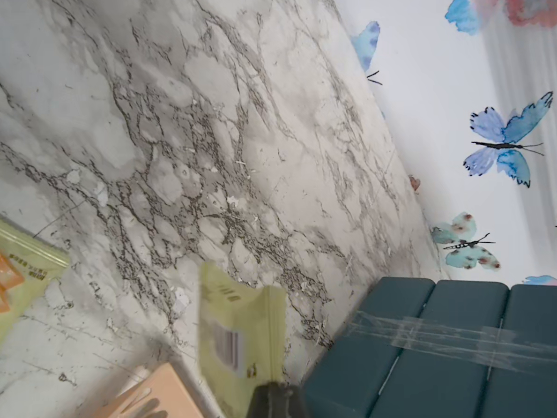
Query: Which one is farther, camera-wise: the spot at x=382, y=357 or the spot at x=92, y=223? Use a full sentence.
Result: Comparing how far the spot at x=382, y=357 and the spot at x=92, y=223 are from the camera, the farther is the spot at x=382, y=357.
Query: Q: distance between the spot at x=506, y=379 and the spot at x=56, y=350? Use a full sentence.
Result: Between the spot at x=506, y=379 and the spot at x=56, y=350, the distance is 31.5 cm.
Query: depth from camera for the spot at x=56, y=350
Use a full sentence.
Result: Measured from the camera, the spot at x=56, y=350 is 17.4 cm away.
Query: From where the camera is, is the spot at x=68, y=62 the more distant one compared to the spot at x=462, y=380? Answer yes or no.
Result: No.
